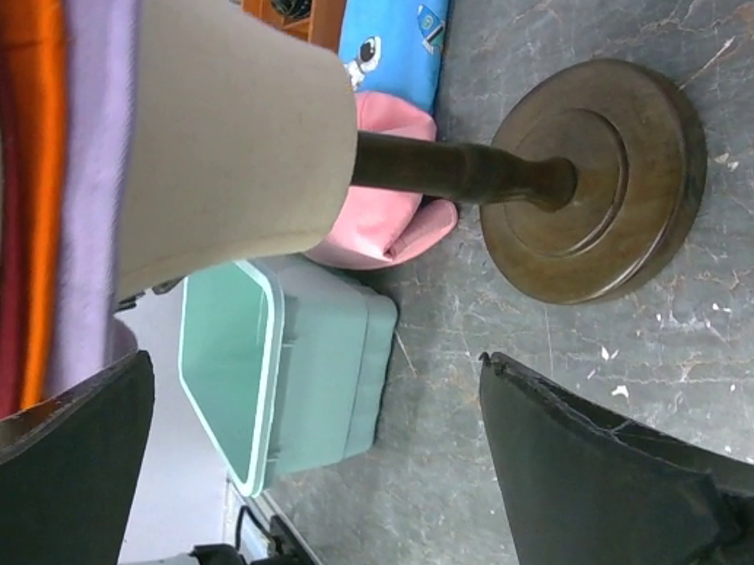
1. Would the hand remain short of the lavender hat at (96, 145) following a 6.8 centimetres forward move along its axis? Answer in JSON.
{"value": false}
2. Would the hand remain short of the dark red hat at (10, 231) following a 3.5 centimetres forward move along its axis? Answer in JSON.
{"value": false}
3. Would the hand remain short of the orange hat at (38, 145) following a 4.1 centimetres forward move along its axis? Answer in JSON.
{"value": false}
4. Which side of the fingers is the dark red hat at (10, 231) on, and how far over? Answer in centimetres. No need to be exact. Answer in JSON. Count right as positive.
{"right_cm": -7}
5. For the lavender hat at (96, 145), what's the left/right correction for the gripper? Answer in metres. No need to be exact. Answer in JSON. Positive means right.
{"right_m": -0.05}
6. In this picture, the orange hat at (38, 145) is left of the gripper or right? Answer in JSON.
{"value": "left"}
